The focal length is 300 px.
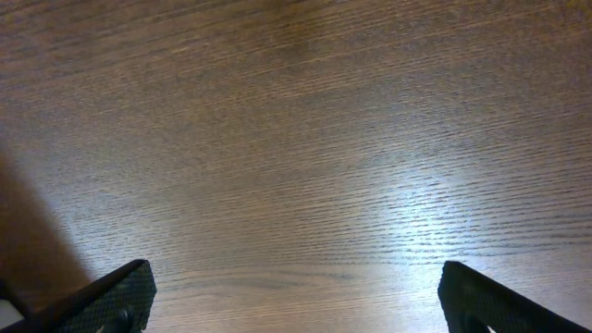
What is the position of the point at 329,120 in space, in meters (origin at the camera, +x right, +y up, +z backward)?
(0.019, 0.023, -0.158)

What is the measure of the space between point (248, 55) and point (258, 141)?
0.146 feet

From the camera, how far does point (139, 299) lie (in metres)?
0.087

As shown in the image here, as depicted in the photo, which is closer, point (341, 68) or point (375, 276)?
point (341, 68)

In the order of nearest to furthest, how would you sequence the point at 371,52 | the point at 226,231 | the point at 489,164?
the point at 371,52 < the point at 489,164 < the point at 226,231

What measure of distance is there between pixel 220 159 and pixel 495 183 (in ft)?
0.521

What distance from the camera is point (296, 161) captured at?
17.0cm

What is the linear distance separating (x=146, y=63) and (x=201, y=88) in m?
0.029

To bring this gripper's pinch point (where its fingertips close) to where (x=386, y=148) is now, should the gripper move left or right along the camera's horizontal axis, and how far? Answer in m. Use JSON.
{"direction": "right", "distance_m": 0.051}

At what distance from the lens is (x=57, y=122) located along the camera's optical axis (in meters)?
0.163

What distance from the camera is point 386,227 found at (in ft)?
0.618

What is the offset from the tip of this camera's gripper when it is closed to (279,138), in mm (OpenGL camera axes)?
(-7, 50, -69)

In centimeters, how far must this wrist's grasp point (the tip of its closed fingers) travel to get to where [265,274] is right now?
12.4

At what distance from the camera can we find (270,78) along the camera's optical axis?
0.490ft

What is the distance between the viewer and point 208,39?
142 mm

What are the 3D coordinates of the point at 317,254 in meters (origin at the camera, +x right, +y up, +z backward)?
(0.016, -0.060, -0.200)

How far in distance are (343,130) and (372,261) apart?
9.6 centimetres

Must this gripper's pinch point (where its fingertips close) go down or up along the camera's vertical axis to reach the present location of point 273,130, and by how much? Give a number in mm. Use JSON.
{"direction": "up", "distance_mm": 53}

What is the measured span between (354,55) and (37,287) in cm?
27.6

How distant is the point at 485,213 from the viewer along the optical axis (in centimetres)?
18.1

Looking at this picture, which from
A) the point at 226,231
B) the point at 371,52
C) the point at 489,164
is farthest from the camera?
the point at 226,231

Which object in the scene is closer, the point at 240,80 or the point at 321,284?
the point at 240,80

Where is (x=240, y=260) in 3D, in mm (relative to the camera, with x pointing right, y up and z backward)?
(-36, -65, -204)

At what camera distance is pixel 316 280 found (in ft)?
0.692

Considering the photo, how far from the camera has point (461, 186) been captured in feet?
0.569

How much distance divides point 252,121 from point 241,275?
11.4 cm
